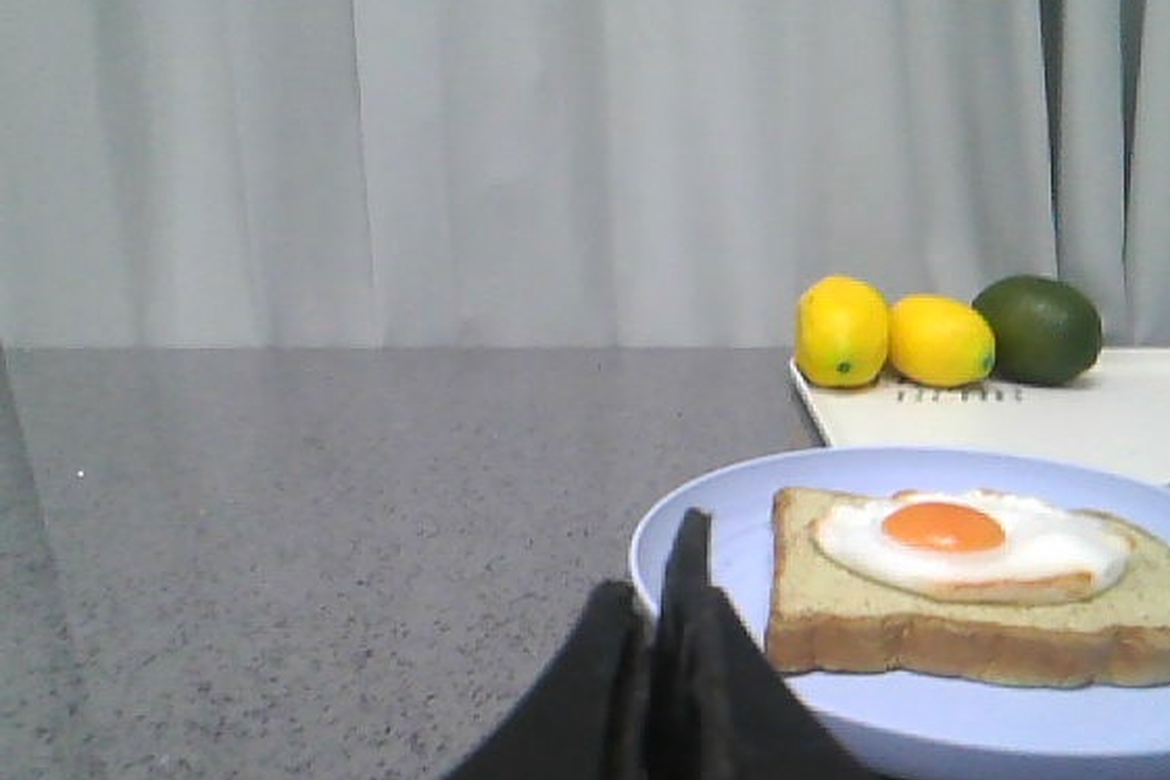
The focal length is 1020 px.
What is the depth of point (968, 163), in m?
0.759
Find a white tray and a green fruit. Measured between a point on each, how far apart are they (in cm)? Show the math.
White tray: at (1156, 413), depth ~ 60.6 cm
Green fruit: at (1045, 324), depth ~ 64.2 cm
Difference in the image plane ~ 7.6 cm
Depth difference = 64.2 - 60.6 = 3.6 cm
Straight-line distance = sqrt(difference in the image plane**2 + depth difference**2) = sqrt(7.6**2 + 3.6**2) = 8.4 cm
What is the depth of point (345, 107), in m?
0.738
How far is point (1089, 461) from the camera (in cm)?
52.7
